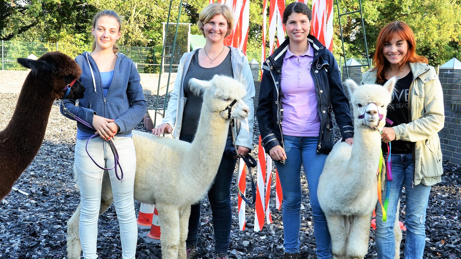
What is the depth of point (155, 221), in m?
3.947
